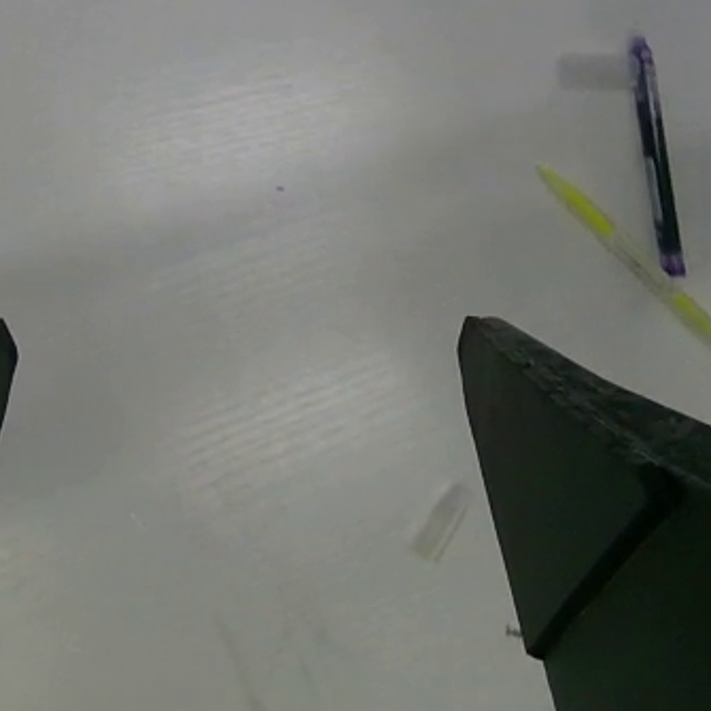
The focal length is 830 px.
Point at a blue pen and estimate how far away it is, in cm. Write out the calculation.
Position in the image: (644, 64)
Edges: (636, 37), (674, 274)
Size in pixels = sqrt((674 - 636)**2 + (274 - 37)**2) = 240 px
True size ~ 11.4 cm
Depth = focal length * true size / size in pixels = 830 * 11.4 / 240 = 39.4 cm
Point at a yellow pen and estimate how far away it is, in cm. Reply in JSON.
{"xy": [595, 219], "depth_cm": 38.0}
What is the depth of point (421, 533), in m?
0.34
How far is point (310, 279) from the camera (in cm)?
33.0
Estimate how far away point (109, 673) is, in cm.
29.6
